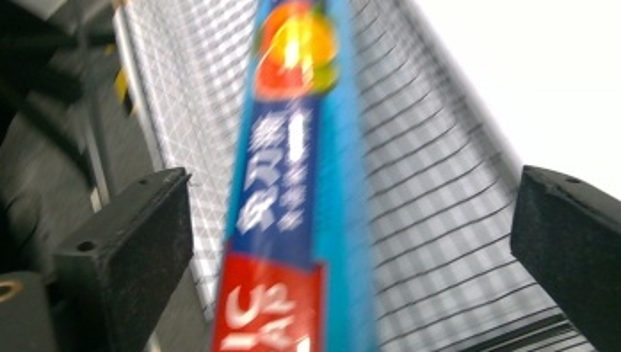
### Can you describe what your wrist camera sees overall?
A blurry blue and red package with white lettering and a colourful fruit-like picture stands out in the middle, with a dark gripper finger on either side. Behind it is a wire mesh with a bright white area to the right. The left side shows a dark, out-of-focus background.

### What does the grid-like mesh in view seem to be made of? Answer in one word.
Metal

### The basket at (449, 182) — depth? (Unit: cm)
~21.7 cm.

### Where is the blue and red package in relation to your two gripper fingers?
The package is between your two gripper fingers.

